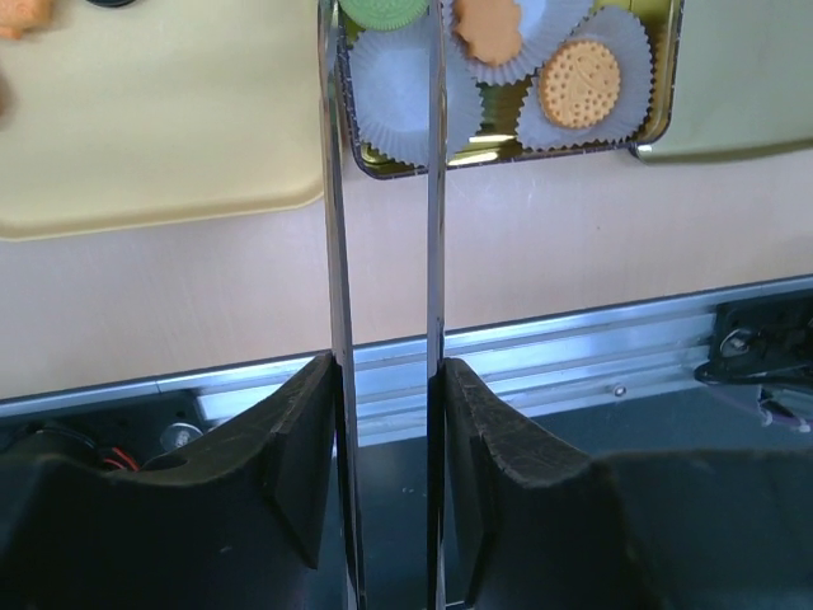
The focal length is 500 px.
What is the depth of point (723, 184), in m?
0.35
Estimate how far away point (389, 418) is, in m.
0.39
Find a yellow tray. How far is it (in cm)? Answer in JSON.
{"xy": [156, 111], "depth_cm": 26.9}
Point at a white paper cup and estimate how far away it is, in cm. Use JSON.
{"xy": [388, 60], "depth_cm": 26.7}
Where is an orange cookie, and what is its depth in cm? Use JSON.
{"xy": [579, 81], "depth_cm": 28.3}
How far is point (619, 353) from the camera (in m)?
0.40
